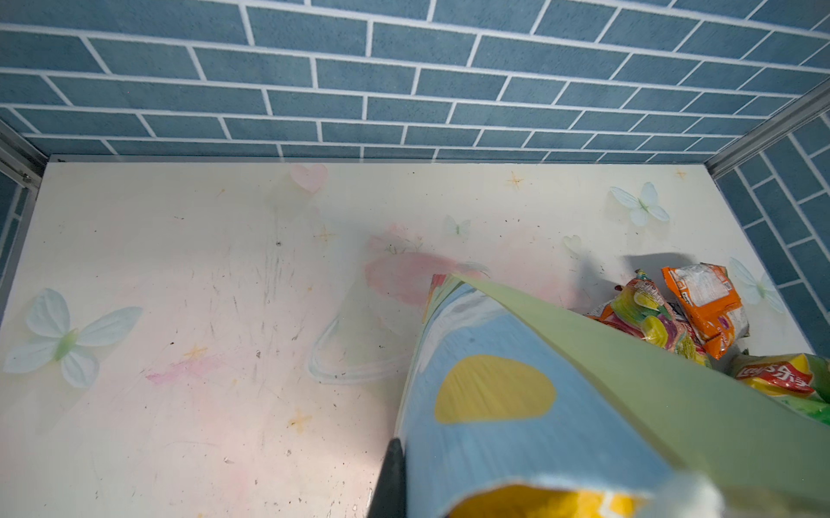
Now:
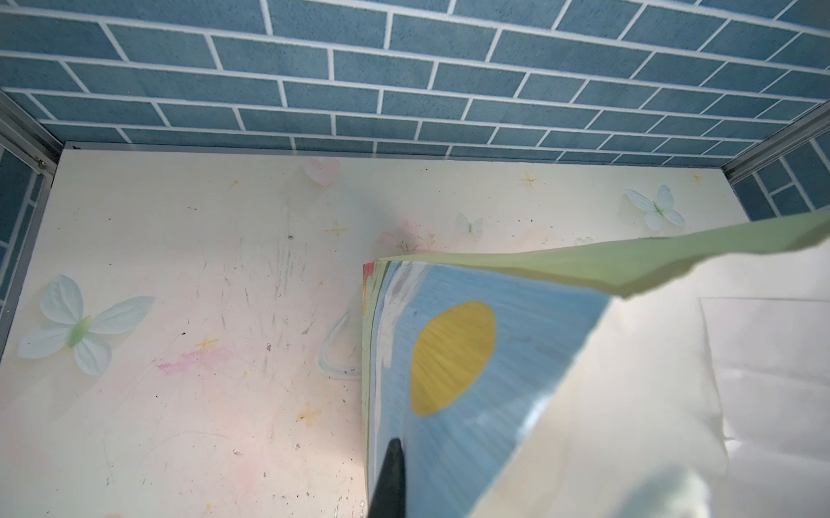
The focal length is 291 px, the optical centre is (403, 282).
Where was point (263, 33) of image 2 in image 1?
[245, 43]
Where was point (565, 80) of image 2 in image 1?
[546, 83]
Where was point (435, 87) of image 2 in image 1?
[418, 92]
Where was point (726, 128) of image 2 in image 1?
[706, 125]
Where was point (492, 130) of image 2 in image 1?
[477, 132]
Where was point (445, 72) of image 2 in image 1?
[428, 78]
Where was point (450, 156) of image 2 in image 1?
[436, 158]
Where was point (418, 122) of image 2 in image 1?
[403, 126]
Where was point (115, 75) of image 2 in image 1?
[99, 88]
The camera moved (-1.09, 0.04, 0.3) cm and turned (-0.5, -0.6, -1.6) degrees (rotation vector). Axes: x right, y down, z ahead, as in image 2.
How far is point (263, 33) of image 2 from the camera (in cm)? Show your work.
Match in image 1: (245, 43)
Lens distortion: small, but non-square pixels can throw off triangulation
Depth by eye ≈ 30.6 cm
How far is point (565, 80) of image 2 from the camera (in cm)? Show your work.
Match in image 1: (546, 83)
Lens distortion: small, but non-square pixels can throw off triangulation
Depth by eye ≈ 39.7 cm
